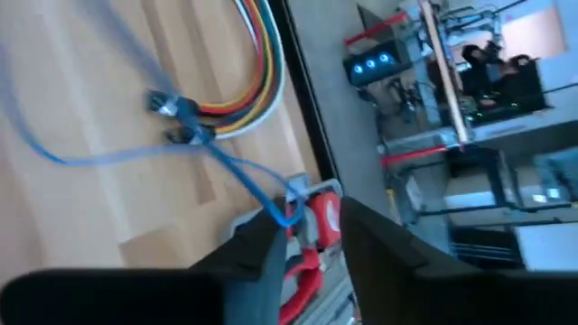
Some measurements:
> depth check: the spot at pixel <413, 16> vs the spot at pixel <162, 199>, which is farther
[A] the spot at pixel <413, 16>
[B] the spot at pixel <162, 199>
[A]
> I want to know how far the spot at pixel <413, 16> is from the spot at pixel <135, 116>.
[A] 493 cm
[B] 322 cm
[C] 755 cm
[B]
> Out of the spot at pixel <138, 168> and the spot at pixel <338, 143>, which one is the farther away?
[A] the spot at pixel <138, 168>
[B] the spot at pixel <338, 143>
[B]
